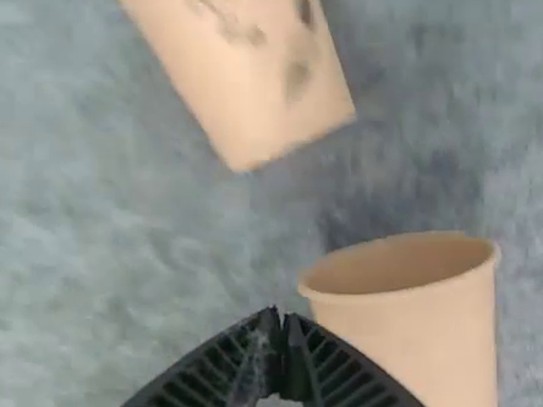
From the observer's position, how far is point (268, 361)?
118 millimetres

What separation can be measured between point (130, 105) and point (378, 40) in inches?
4.33

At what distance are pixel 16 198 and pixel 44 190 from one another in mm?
12

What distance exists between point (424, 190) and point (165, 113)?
0.117 meters

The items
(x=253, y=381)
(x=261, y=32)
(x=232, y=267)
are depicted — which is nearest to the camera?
(x=253, y=381)

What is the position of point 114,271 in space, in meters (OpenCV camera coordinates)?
(-0.066, 0.029, 0.239)

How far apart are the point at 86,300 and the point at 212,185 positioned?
7.2 centimetres

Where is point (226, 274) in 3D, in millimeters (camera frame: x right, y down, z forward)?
(-19, 31, 239)

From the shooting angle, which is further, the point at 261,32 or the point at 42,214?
the point at 42,214

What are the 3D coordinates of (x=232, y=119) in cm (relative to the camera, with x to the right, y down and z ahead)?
(-1.3, -2.9, 19.2)

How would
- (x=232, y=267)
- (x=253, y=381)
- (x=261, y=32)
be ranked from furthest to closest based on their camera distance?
(x=232, y=267) > (x=261, y=32) > (x=253, y=381)

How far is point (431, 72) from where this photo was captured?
24.2 cm

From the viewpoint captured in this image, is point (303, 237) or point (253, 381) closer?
point (253, 381)

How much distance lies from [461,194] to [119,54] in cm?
15.9

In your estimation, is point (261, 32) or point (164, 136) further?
point (164, 136)

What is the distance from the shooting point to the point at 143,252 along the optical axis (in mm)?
239

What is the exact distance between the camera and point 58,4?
24.6 cm

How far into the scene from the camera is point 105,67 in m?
0.243

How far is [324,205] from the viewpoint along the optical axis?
0.786 ft

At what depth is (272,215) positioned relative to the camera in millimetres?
239

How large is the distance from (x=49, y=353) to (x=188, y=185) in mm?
92

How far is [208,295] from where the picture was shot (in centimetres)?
23.9

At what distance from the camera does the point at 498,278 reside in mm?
239
